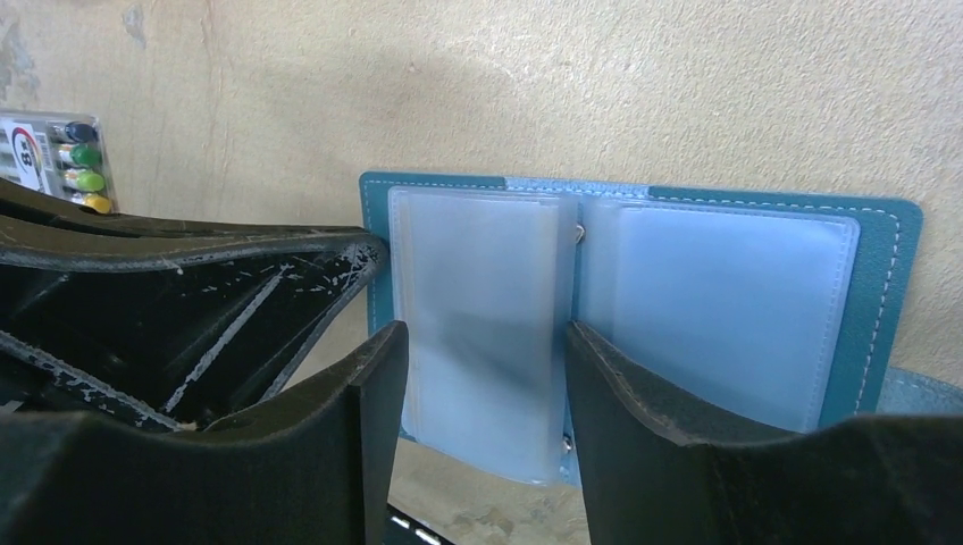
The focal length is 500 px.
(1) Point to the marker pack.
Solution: (57,159)
